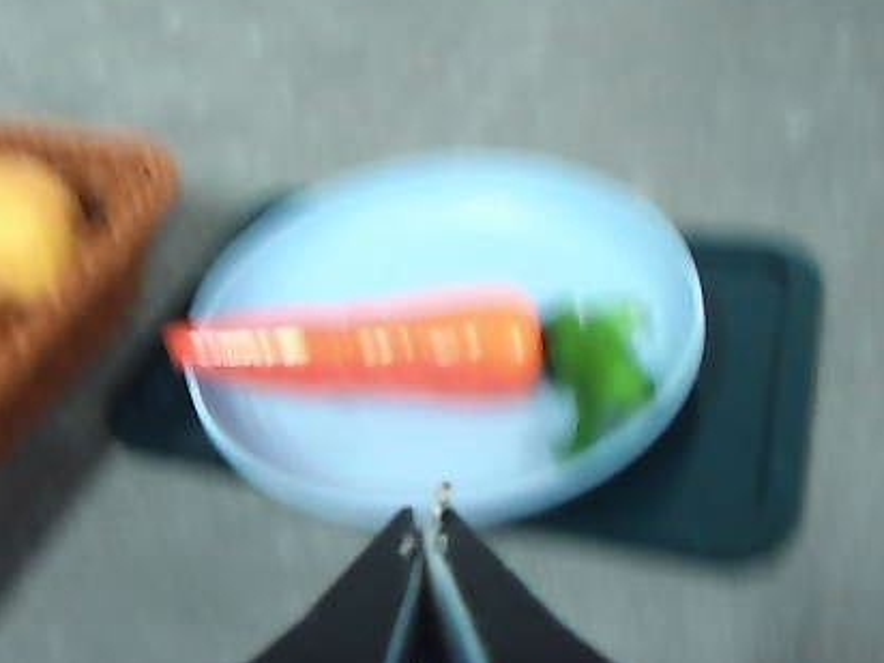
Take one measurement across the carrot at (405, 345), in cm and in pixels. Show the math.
Physical size ≈ 14.1 cm
Edges: (166, 345), (541, 345)
Size in the image = 541 - 166 = 375 px
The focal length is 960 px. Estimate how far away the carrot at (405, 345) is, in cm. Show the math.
Distance = focal length * physical size / size in the image = 960 * 14.1 / 375 = 36.1 cm
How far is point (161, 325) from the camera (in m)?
0.439
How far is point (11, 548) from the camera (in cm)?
36.5
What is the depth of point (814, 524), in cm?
32.7
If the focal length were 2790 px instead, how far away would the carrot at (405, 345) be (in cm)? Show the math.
Distance = focal length * physical size / size in the image = 2790 * 14.1 / 375 = 104.9 cm
